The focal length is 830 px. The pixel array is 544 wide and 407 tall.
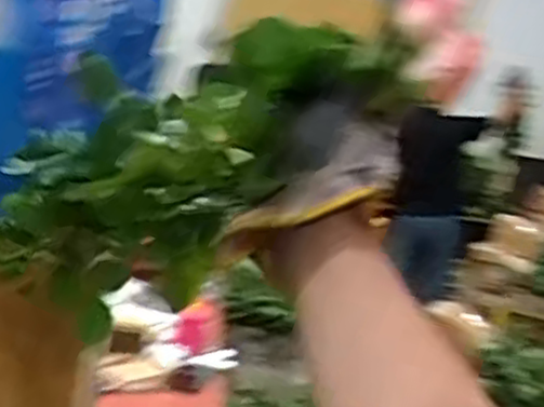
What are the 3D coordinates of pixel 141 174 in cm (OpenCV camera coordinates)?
(-10.7, -2.4, 67.4)

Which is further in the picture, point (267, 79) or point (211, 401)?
point (211, 401)

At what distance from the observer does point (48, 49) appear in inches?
37.52

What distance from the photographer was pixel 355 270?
21.08 inches

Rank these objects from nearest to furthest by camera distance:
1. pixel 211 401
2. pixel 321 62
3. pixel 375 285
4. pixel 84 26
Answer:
pixel 375 285, pixel 321 62, pixel 84 26, pixel 211 401

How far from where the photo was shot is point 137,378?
1683 millimetres

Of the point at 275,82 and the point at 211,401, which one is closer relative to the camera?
the point at 275,82

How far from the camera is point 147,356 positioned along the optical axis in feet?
5.632

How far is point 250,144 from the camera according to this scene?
676mm

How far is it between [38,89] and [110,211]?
37.7 centimetres

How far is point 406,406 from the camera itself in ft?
1.837

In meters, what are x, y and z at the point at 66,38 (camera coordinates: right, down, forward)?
(-0.235, -0.190, 0.951)

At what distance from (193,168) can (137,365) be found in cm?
110.7

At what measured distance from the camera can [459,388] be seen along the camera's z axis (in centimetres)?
53.9

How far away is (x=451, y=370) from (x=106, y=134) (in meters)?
0.352

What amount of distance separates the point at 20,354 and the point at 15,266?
0.318 m

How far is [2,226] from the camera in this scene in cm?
71.9

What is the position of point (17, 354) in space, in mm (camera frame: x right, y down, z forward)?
(-317, 189, 1021)

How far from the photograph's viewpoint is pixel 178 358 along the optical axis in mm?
1747

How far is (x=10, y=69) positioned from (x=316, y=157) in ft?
1.586

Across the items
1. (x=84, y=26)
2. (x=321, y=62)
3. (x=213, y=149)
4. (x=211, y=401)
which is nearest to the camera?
(x=321, y=62)

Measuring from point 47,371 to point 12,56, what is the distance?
384 mm

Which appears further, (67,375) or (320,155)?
(67,375)
